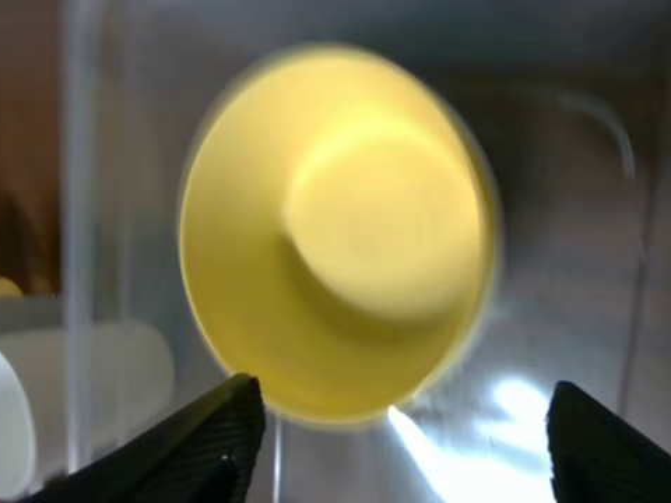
the container at (629, 102) vertical misalignment, end effector frame (cm) = up 5
the white cup left/right of gripper = left
fingertips to the container at (629, 102) along approach axis (cm) = 10
